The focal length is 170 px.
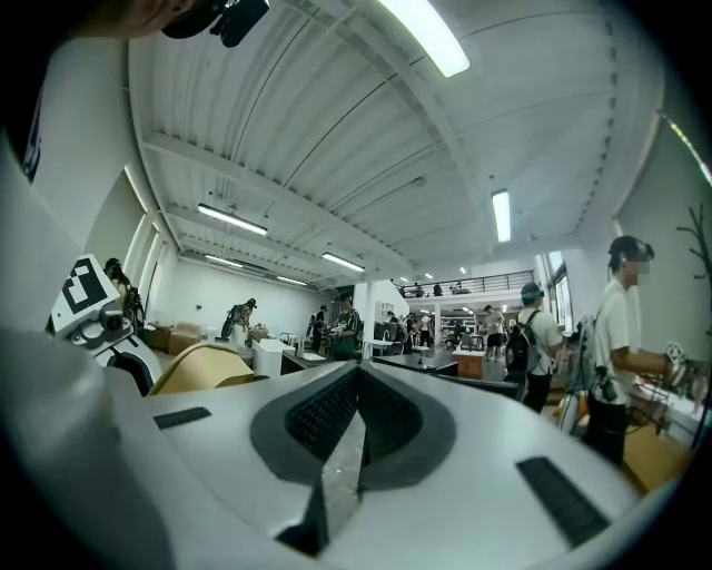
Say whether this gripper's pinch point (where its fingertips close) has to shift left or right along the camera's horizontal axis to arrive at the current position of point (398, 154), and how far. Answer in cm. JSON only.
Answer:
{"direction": "right", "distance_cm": 40.4}

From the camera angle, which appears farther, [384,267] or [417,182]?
[384,267]

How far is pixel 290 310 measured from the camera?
5.645 m

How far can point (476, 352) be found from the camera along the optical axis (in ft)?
9.351

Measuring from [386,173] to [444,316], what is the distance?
546.9 centimetres

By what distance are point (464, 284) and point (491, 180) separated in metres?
4.562

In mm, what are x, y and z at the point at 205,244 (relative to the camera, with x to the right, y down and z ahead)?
(-4510, -1071, 3841)

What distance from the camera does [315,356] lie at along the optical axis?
6.705 ft

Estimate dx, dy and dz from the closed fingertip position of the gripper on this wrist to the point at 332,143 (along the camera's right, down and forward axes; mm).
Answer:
(-271, -1435, 1293)

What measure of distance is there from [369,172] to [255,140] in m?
1.319

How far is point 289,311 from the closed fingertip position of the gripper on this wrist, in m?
6.133

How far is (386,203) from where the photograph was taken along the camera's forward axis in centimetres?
223.5

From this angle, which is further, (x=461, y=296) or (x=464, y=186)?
(x=461, y=296)

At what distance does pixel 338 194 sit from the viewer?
214.9 centimetres

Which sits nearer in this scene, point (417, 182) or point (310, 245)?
point (417, 182)

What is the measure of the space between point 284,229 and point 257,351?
257.0 centimetres

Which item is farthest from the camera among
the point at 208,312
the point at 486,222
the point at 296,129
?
the point at 208,312

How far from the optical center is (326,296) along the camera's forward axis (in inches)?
247.01

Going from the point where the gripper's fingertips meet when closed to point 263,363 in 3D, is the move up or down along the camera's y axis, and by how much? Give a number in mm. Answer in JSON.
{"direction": "down", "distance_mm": 1485}

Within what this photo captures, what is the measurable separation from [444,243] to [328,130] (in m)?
2.782

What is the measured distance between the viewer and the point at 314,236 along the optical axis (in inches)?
132.39

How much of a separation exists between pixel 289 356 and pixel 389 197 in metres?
2.489

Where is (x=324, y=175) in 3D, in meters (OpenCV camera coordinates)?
(-0.432, -1.285, 1.830)

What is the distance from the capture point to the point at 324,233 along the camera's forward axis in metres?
3.217

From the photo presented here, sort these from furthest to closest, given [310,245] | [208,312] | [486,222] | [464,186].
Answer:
[208,312], [310,245], [486,222], [464,186]

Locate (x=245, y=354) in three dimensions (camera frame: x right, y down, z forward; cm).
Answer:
(-241.0, 154.8, 298.3)

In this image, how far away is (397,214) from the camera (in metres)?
2.447
